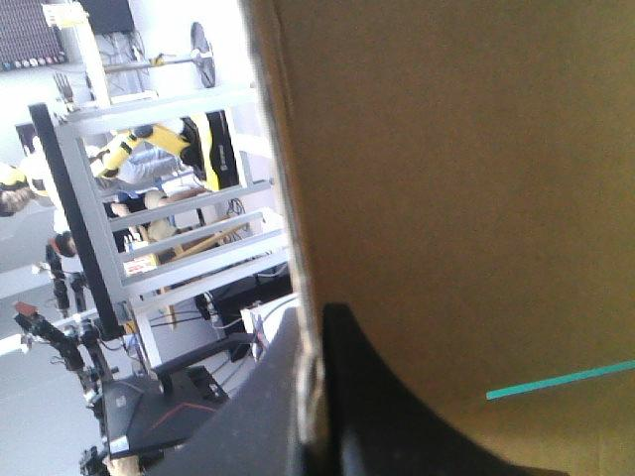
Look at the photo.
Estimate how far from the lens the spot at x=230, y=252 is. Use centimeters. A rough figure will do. Looks like 188 cm.
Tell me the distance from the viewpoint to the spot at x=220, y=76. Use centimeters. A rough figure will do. About 327 cm from the camera.
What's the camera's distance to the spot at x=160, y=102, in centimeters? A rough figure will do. The spot at x=160, y=102 sits about 176 cm away.
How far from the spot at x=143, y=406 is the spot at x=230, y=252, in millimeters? Just about 610 mm.
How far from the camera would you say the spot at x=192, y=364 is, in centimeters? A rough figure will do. About 171 cm.
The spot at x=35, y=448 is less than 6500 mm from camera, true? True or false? true
